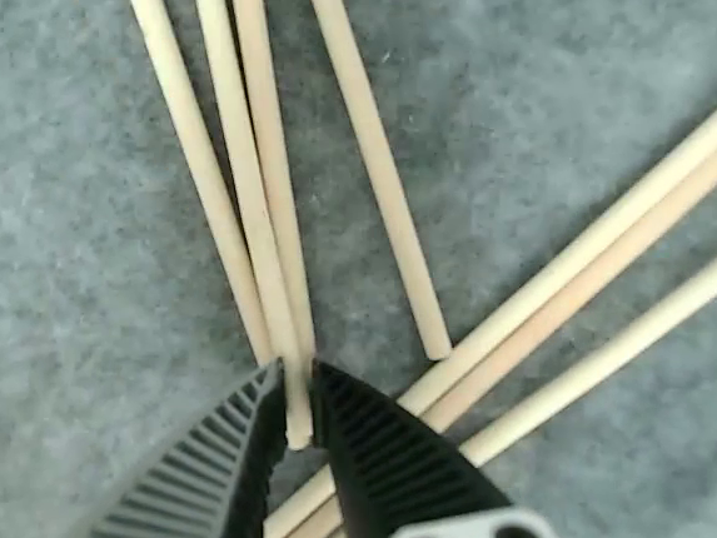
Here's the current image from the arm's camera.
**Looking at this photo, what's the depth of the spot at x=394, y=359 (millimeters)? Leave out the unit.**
144

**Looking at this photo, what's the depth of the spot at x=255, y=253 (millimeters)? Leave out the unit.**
126

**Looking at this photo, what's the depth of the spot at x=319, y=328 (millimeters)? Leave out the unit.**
140

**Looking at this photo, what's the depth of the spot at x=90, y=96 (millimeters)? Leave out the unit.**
122

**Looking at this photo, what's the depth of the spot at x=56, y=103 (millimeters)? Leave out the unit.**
122

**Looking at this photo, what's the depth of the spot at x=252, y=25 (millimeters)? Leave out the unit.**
116

